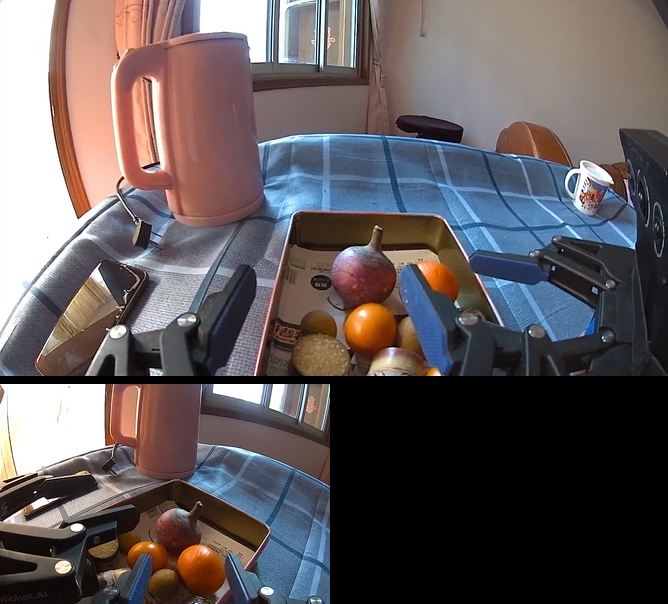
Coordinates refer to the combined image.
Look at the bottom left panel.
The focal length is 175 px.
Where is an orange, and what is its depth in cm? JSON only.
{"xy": [201, 568], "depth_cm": 13.3}
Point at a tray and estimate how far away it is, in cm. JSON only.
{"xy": [253, 540], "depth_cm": 20.0}
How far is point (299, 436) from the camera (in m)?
1.336
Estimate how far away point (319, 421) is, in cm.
143.9
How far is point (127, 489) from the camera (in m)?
0.296
